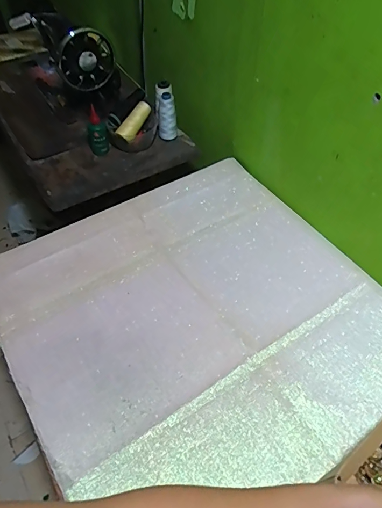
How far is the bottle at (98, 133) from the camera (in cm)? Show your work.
Opposite edges: (91, 103), (101, 156)
True span ≈ 12.5 cm
Apparent span = √((101 − 91)² + (156 − 103)²) = 54 px
Focal length ≈ 390 px
Depth = focal length × true span / apparent span = 390 × 12.5 / 54 = 90.3 cm
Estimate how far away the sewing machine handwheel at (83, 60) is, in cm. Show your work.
Opposite edges: (86, 27), (86, 92)
True span ≈ 15.1 cm
Apparent span = 92 − 27 = 65 px
Depth = focal length × true span / apparent span = 390 × 15.1 / 65 = 90.6 cm
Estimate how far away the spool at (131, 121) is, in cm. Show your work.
Opposite edges: (147, 103), (122, 138)
True span ≈ 10.5 cm
Apparent span = √((147 − 122)² + (138 − 103)²) = 43 px
Depth = focal length × true span / apparent span = 390 × 10.5 / 43 = 95.2 cm
